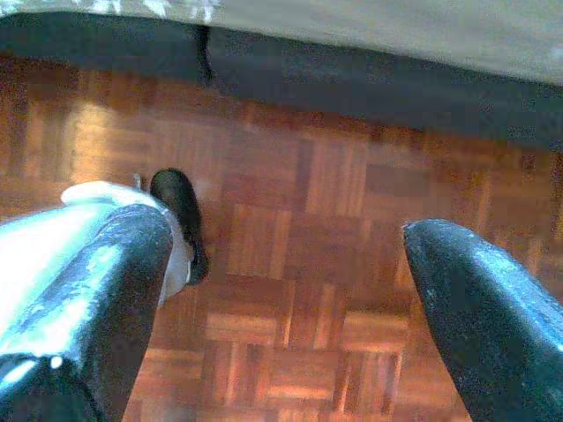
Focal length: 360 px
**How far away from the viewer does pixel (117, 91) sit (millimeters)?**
604 mm

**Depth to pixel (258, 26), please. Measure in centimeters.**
34.8 cm

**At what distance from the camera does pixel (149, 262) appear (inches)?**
3.0 in

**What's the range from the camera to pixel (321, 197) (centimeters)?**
66.2 cm

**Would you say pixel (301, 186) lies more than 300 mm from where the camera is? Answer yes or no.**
Yes

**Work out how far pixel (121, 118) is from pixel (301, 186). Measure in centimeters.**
33.8 cm

